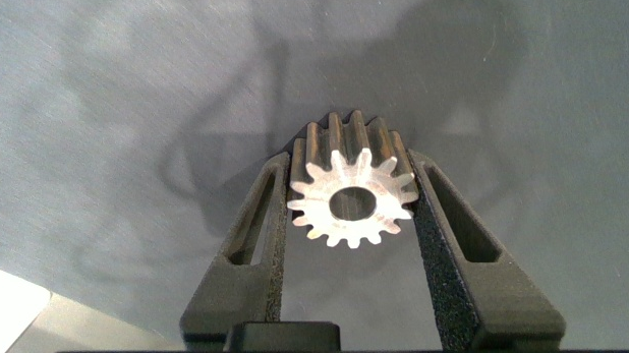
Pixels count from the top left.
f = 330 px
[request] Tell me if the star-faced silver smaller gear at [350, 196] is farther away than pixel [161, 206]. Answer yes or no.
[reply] no
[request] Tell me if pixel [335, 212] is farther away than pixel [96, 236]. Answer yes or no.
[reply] no
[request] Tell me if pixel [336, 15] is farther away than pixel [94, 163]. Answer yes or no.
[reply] no
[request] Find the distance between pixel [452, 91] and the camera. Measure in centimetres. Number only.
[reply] 10.9
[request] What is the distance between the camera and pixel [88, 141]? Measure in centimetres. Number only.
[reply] 11.9
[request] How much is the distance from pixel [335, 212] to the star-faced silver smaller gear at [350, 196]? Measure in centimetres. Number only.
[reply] 0.8
